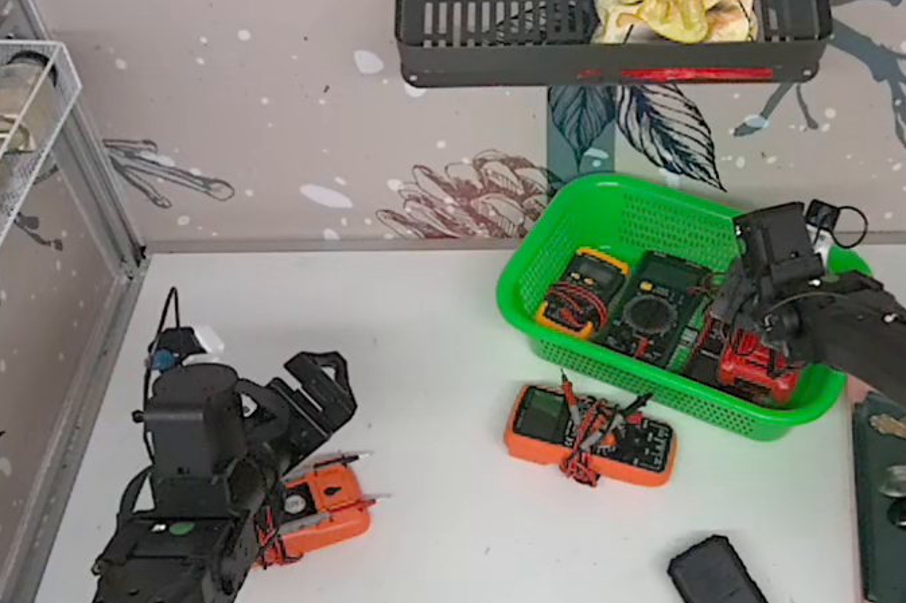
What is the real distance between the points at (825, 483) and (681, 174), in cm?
43.5
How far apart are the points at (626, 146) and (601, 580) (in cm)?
52.7
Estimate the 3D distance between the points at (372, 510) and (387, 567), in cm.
5.8
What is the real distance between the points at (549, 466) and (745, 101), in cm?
49.0
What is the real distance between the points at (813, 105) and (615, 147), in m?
0.24
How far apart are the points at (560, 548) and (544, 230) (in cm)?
36.8
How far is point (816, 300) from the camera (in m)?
0.79
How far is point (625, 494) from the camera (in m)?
0.99
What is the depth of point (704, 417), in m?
1.04
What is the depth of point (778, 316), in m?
0.81
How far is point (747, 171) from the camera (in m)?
1.22
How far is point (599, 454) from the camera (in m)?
0.98
